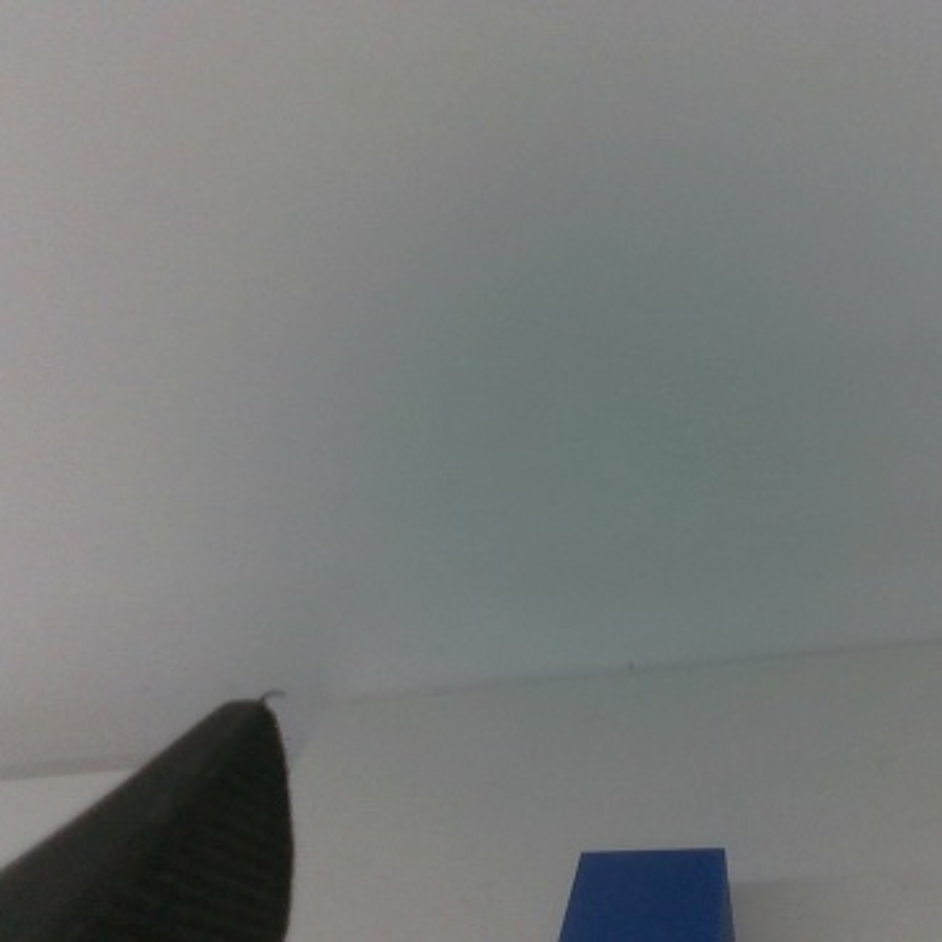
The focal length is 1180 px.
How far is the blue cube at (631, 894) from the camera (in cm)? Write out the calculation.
True size ≈ 5.1 cm
Opposite edges: (571, 894), (728, 894)
Size in pixels = 728 − 571 = 157 px
Depth = focal length × true size / size in pixels = 1180 × 5.1 / 157 = 38.3 cm
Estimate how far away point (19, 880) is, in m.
0.09
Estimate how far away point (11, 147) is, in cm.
57.8
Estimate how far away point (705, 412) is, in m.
0.61
